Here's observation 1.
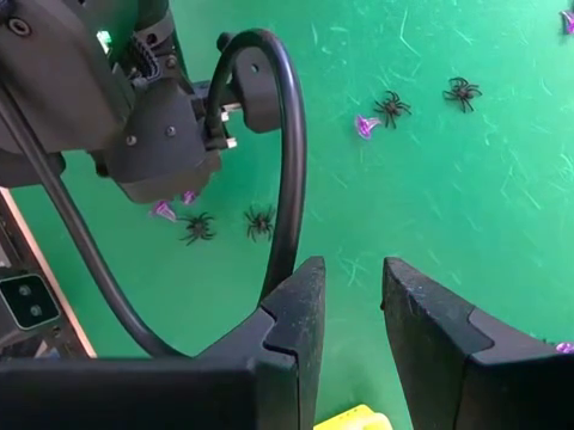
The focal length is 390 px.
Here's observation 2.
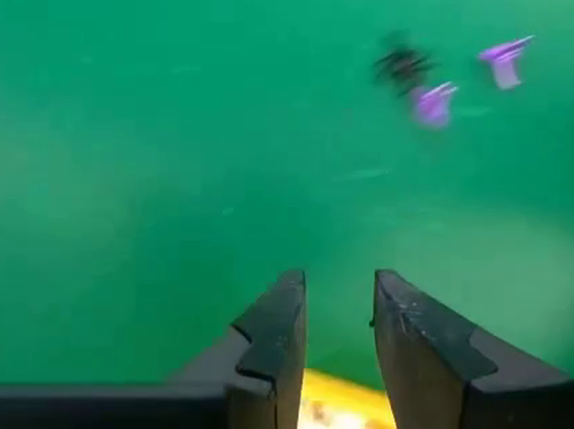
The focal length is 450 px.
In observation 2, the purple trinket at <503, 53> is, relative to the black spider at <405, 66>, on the right.
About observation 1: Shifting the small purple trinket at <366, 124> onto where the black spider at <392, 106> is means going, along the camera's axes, 0.9 inches right, 0.7 inches up and 0.1 inches forward.
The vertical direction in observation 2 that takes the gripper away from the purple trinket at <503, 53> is down.
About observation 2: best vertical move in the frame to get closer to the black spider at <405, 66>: up
